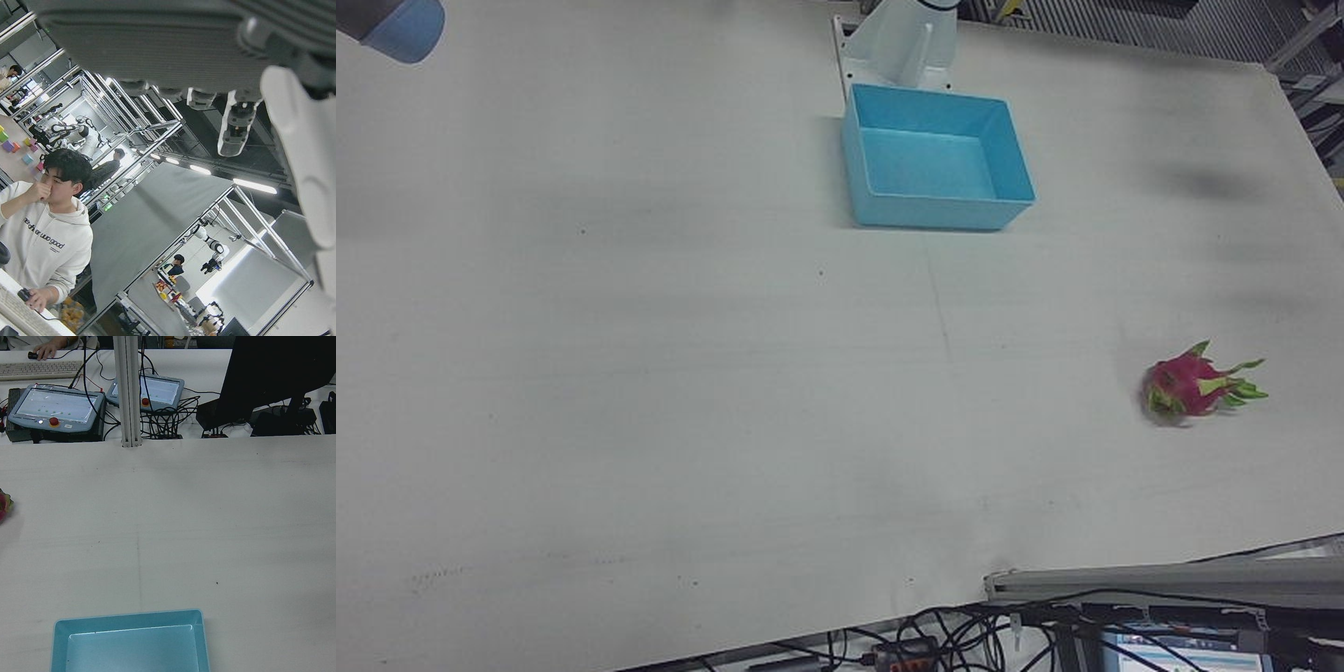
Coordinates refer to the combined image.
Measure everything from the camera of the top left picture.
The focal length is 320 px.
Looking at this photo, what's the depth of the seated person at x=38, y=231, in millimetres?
1388

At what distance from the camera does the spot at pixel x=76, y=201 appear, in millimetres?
1507

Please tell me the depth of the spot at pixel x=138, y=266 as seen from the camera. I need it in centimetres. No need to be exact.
252

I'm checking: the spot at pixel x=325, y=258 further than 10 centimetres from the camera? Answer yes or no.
no

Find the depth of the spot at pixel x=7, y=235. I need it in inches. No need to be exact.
54

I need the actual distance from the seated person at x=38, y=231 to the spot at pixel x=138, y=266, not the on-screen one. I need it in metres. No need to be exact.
1.27

